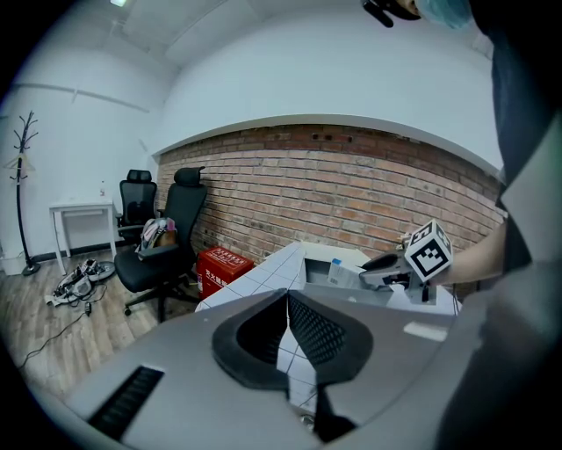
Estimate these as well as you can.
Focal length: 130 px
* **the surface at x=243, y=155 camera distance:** 87.0 centimetres
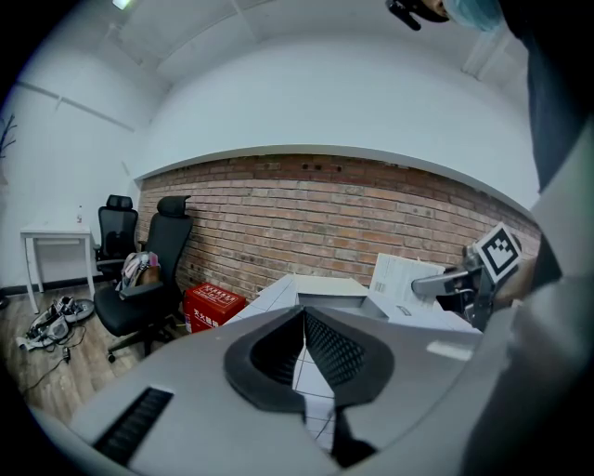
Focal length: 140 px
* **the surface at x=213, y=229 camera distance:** 90.5 centimetres
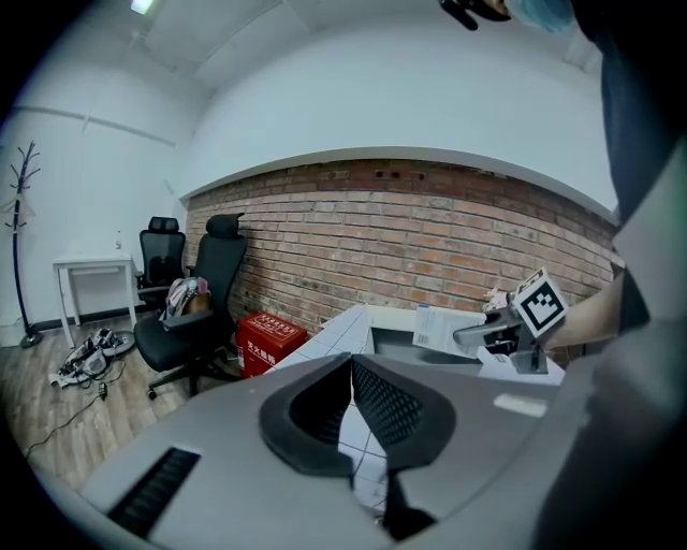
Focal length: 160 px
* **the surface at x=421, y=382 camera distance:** 6.6 centimetres
